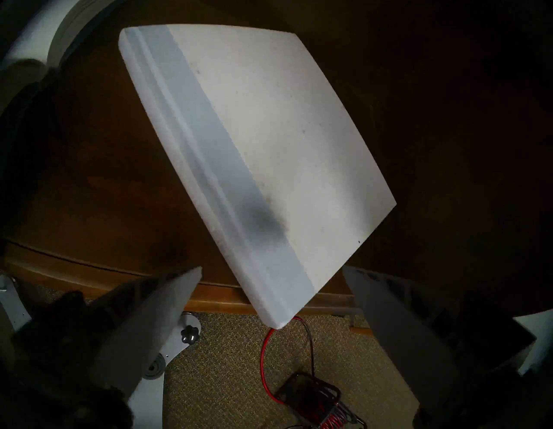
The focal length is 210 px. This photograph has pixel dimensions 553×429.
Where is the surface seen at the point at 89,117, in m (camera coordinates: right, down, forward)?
(-0.119, -0.062, 0.115)

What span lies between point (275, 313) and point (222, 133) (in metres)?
0.120

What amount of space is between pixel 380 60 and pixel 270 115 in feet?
0.640

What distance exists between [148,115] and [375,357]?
1.627 m

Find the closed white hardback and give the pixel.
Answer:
(269, 144)

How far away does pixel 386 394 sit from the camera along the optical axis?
1.179 meters

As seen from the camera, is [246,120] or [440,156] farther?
[440,156]

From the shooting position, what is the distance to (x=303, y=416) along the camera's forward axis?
2.346ft

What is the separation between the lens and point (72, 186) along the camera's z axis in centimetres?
10.4

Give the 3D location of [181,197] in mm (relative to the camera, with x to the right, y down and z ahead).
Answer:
(-60, -10, 136)

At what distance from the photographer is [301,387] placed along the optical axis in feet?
2.823

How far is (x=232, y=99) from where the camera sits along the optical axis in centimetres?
15.0

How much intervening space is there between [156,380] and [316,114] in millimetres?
862

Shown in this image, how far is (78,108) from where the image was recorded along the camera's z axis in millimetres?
111

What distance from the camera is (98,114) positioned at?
0.388ft

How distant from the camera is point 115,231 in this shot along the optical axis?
11.2 centimetres

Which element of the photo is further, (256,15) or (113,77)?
(256,15)

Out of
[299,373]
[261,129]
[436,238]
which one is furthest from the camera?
[299,373]
